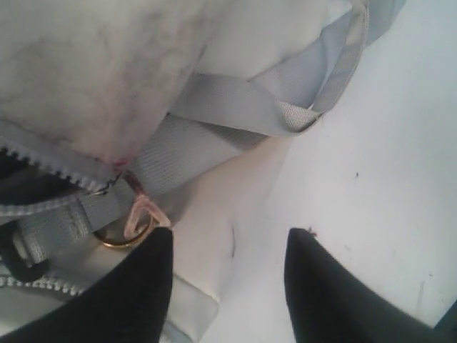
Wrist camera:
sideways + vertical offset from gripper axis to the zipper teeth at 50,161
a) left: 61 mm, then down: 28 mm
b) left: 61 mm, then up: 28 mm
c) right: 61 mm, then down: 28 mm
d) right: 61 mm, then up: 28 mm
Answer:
b)
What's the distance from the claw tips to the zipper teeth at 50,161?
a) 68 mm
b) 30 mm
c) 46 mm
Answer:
a)
